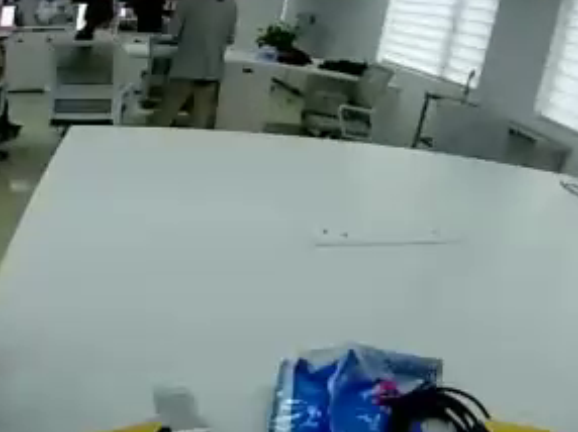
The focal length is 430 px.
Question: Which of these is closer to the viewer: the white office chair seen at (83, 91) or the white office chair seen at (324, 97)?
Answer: Looks like the white office chair seen at (83, 91).

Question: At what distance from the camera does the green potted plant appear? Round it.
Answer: Roughly 363 cm from the viewpoint.

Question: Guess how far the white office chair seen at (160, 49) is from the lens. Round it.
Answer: Its depth is about 276 cm.

